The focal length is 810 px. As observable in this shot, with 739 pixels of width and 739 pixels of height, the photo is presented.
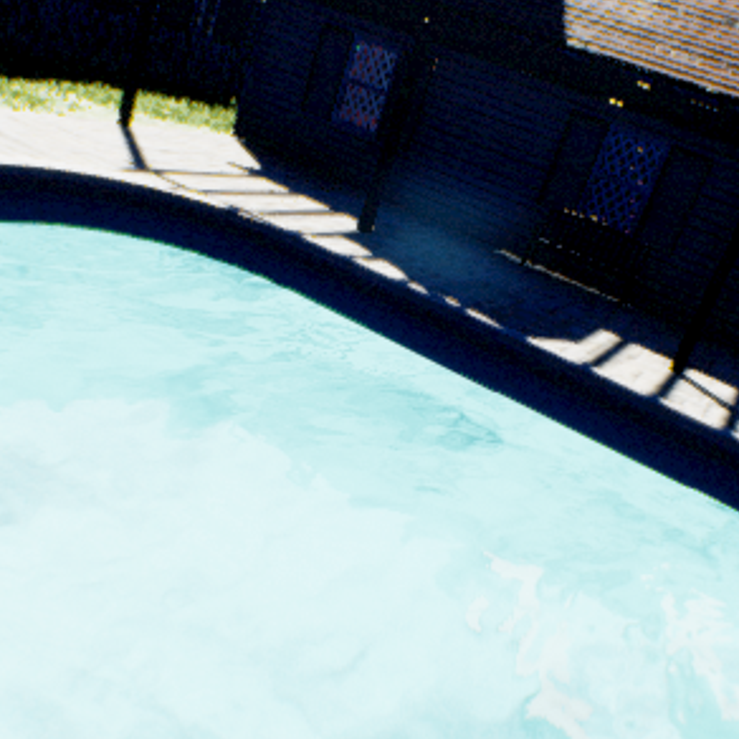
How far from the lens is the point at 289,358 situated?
10.6 m

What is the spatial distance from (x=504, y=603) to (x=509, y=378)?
8.16 ft

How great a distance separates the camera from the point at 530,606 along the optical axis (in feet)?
27.8

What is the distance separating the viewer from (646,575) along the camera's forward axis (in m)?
8.84

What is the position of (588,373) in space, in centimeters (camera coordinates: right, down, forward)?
(240, 4, 869)

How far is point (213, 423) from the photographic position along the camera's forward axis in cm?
1053

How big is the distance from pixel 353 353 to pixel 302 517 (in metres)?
2.18

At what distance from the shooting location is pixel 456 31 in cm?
1065

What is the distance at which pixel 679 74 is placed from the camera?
12140 mm

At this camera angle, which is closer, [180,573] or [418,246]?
[180,573]

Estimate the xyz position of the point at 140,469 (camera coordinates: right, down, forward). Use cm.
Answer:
(-250, 110, 907)

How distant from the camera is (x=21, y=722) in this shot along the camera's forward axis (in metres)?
5.75

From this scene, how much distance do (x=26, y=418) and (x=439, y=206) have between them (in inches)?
320

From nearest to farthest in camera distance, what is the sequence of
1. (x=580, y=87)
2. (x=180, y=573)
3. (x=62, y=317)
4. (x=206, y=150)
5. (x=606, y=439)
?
1. (x=180, y=573)
2. (x=606, y=439)
3. (x=62, y=317)
4. (x=580, y=87)
5. (x=206, y=150)

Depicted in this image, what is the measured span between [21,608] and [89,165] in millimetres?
5795

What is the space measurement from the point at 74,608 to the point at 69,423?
3.10 metres

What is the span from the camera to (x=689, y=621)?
8183mm

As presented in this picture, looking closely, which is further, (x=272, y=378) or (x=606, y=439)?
(x=272, y=378)

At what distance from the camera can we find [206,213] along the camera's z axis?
10.4 metres

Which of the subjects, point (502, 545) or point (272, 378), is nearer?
point (502, 545)

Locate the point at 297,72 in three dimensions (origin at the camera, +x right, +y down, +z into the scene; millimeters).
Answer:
(-1332, -5652, 15454)

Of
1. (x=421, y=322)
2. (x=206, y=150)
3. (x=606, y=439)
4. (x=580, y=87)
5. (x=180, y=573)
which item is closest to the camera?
(x=180, y=573)

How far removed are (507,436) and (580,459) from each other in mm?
881
